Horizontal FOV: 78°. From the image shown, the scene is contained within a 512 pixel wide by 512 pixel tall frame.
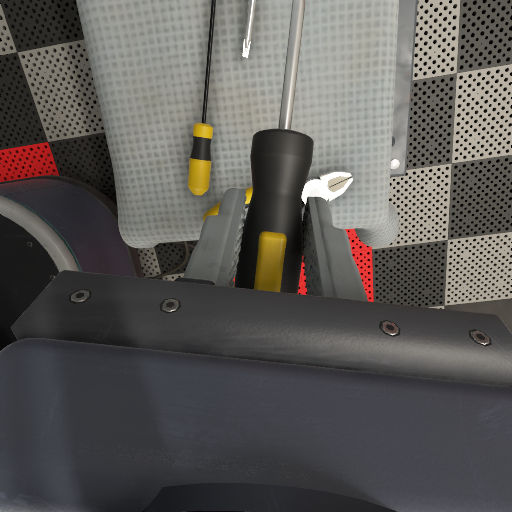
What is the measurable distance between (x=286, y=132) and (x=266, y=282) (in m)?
0.07

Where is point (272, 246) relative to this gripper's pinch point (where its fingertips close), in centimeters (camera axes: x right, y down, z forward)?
(-0.2, 1.9, -2.2)

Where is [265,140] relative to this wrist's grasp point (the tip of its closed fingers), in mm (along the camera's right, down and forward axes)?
(-5, -27, -23)

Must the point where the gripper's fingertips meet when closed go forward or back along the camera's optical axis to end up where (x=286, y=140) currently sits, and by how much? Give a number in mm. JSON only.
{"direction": "back", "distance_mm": 26}

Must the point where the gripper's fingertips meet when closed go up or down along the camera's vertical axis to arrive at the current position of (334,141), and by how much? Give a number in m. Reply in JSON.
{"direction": "up", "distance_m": 0.074}

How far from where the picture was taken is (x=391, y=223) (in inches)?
12.87

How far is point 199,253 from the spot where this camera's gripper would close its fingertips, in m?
0.06

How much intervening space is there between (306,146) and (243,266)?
0.06 m

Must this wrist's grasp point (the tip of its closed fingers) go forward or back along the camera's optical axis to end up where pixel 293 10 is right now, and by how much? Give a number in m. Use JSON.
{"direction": "back", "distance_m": 0.020}

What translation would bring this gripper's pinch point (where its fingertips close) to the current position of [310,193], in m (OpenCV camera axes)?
(0.037, -0.030, 0.109)

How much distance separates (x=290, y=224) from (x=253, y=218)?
0.056 ft

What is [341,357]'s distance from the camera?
65 mm

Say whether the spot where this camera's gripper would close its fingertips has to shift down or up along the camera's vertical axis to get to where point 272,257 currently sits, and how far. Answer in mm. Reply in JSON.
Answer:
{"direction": "down", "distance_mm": 24}

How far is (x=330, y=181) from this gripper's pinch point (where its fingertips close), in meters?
0.12

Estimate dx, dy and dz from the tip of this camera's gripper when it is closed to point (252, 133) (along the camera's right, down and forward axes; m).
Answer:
(-0.012, -0.081, 0.106)

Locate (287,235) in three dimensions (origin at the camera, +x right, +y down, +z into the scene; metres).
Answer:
(0.014, -0.009, 0.142)

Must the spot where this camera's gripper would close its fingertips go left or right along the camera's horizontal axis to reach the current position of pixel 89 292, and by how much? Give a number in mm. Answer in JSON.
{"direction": "left", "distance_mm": 48}

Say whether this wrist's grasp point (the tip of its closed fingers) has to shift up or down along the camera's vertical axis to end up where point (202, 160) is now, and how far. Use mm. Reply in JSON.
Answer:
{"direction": "up", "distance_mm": 55}

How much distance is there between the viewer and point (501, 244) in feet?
2.09

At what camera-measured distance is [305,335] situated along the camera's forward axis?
0.225 ft
